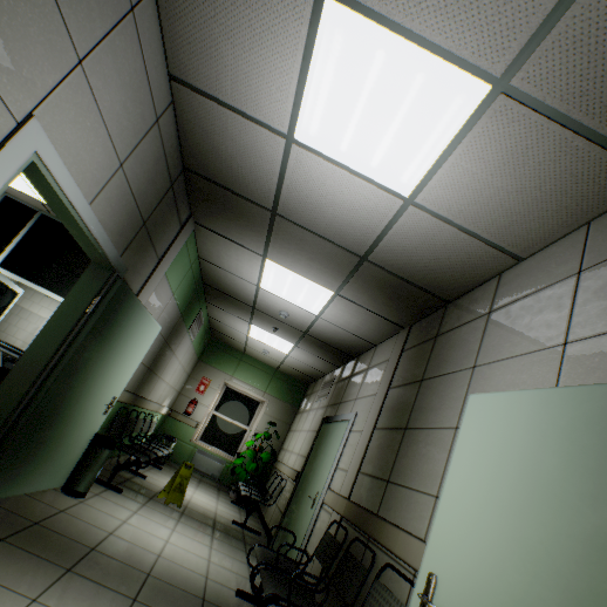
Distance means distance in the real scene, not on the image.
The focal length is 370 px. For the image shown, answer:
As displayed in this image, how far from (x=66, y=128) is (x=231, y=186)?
1678 mm

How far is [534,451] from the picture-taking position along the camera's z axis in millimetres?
1636

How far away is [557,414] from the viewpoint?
1.63 meters

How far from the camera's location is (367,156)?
105 inches

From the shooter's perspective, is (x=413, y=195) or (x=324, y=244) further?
(x=324, y=244)

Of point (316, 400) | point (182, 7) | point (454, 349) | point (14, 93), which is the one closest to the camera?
point (14, 93)

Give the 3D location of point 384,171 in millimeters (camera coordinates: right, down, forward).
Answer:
(580, -932, 2714)

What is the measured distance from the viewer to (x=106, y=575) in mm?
2669

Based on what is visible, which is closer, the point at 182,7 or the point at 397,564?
the point at 182,7

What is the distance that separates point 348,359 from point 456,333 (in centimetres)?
355

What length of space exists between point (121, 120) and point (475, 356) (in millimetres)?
3031

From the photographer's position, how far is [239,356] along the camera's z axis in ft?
33.4

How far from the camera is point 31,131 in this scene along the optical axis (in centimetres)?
189

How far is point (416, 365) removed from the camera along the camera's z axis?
3876 millimetres

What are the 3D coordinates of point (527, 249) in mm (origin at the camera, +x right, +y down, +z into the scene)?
(1640, -391, 2765)

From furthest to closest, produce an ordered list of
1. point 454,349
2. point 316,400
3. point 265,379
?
point 265,379 > point 316,400 > point 454,349

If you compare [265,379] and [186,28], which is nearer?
[186,28]

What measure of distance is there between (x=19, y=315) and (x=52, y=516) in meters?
8.12

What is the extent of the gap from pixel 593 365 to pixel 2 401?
3.92 m

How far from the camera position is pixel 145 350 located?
458 cm

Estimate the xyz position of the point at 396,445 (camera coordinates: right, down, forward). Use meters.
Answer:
(0.86, 1.32, 3.39)

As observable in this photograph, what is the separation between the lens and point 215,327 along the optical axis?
905 centimetres

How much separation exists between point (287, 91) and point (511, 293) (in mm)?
2141
